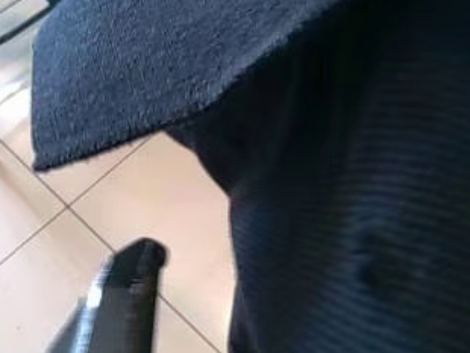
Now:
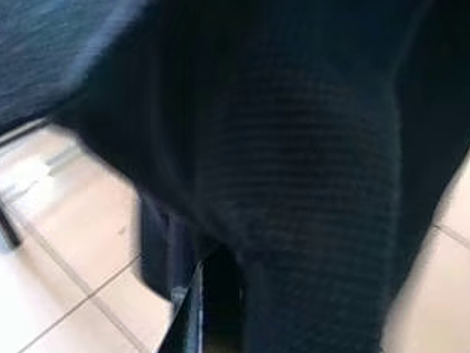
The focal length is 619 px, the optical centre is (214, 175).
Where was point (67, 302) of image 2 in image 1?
[45, 213]
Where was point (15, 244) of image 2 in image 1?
out of view
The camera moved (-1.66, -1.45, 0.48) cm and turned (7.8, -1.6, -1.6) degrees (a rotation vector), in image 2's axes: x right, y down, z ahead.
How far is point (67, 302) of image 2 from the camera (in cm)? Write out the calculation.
In image 1: (45, 213)
Lens distortion: small
Corrected for the turn = (45, 213) rotated by (-7.8, 1.6, 1.6) degrees = (59, 294)
Shift in x = 59 − 67 = -8 px, too small to triangulate
Depth by eye ≈ 113.5 cm
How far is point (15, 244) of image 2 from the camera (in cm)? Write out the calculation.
In image 1: out of view, so can't triangulate
Depth by eye ≈ 122.6 cm
